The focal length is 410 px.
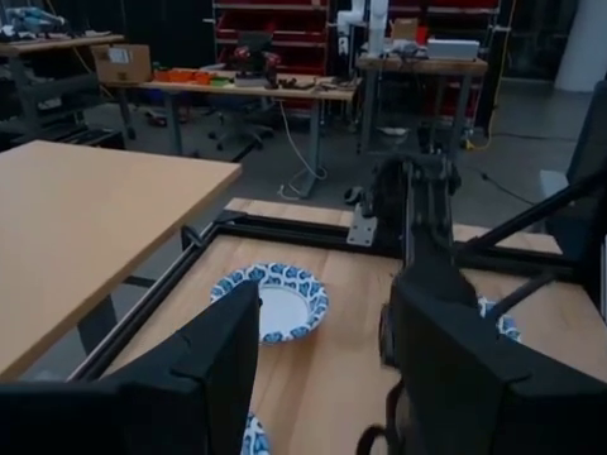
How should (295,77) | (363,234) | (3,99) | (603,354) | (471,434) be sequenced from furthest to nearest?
(3,99) → (295,77) → (363,234) → (603,354) → (471,434)

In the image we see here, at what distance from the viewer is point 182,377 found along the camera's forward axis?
2.28 inches

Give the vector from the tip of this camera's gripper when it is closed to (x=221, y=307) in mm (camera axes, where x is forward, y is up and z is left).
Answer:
(-24, 3, 25)

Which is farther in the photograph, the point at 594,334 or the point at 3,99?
the point at 3,99

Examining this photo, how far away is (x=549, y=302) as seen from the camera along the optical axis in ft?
2.340

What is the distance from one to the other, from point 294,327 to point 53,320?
0.360 metres

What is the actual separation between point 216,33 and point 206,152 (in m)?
1.199

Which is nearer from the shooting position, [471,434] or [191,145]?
[471,434]

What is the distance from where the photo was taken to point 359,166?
11.927 ft

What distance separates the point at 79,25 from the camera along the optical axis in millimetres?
3706

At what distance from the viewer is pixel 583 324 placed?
66.6 cm

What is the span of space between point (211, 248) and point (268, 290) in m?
0.203

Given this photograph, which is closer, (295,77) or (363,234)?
(363,234)

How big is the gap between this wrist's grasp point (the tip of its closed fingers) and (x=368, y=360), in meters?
0.518

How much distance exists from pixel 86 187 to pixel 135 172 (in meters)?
0.136

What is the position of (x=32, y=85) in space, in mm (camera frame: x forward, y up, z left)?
(3214, 1138, 2170)

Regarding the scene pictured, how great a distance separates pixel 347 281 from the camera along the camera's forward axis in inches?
29.97

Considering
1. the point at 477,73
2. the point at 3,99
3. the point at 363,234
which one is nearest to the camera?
the point at 363,234

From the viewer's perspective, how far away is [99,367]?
555 millimetres

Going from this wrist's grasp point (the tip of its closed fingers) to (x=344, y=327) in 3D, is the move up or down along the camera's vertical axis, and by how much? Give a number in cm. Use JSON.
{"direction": "down", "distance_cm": 14.0}

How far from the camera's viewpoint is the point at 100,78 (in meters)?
2.970

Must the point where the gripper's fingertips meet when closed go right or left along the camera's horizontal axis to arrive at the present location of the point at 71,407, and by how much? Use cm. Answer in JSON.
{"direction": "left", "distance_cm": 2.8}

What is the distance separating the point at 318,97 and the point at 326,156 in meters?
1.191

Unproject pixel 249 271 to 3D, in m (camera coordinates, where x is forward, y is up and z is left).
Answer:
(0.718, -0.077, 0.095)

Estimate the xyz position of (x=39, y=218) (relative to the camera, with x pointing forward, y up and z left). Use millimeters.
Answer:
(872, 21, 573)

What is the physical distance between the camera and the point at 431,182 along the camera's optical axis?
0.415 metres

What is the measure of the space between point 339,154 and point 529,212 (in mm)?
3235
